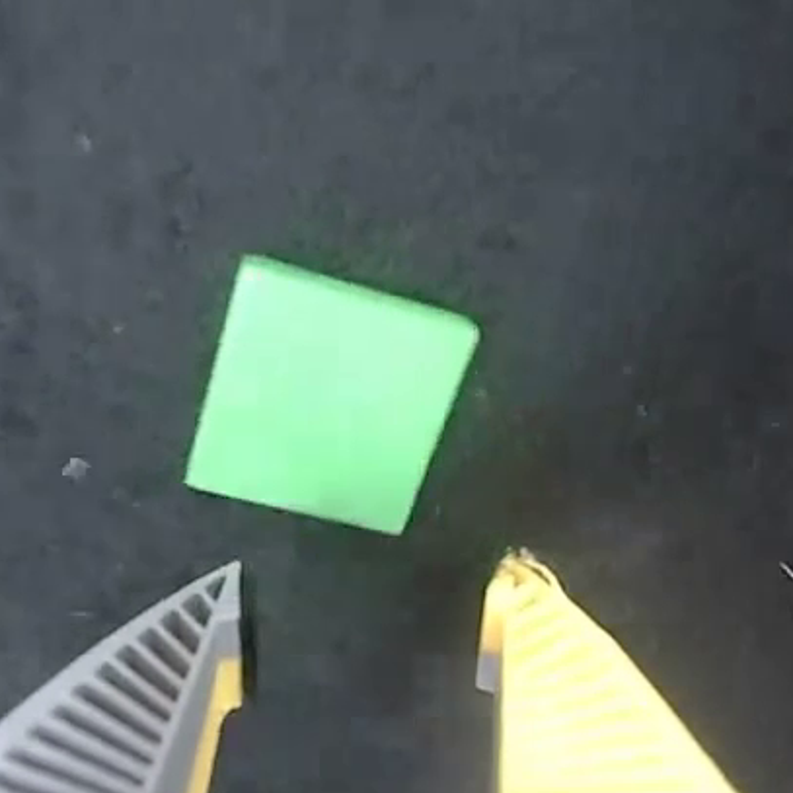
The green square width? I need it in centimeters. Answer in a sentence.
It measures about 3.5 centimeters.

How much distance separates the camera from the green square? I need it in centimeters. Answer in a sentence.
It's roughly 13.0 centimeters from the lens.

